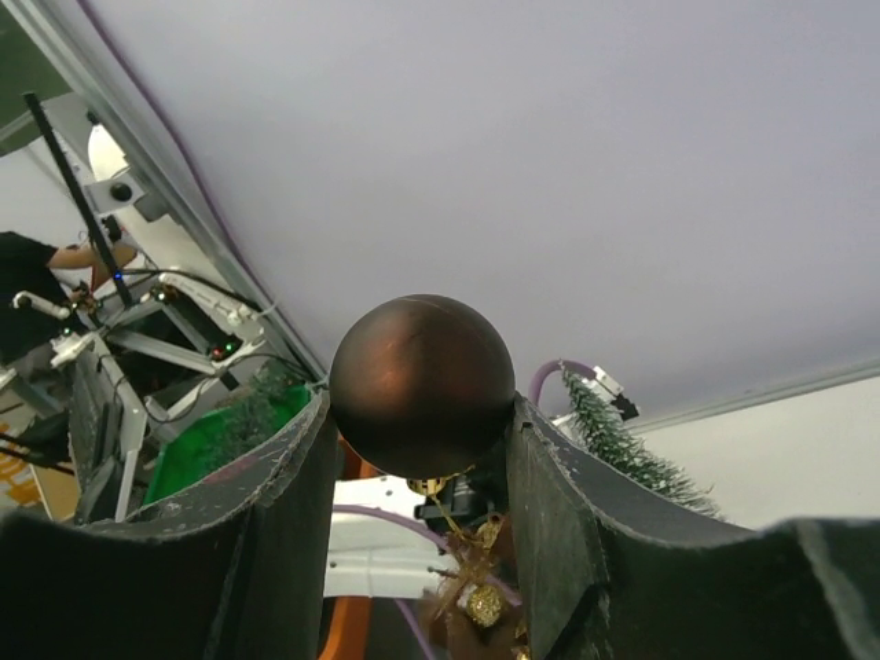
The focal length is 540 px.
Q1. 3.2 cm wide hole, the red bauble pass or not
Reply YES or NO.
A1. NO

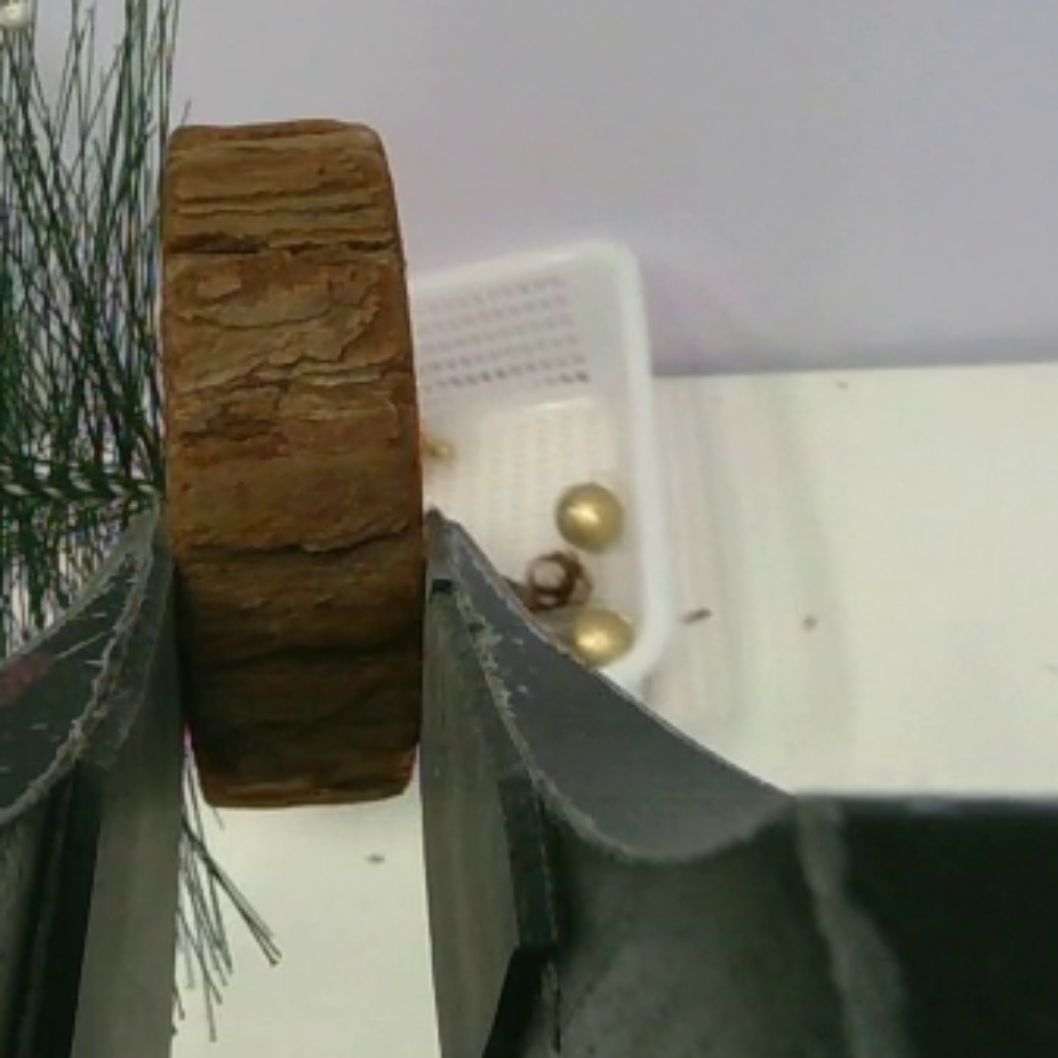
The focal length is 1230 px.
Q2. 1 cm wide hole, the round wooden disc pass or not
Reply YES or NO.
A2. NO

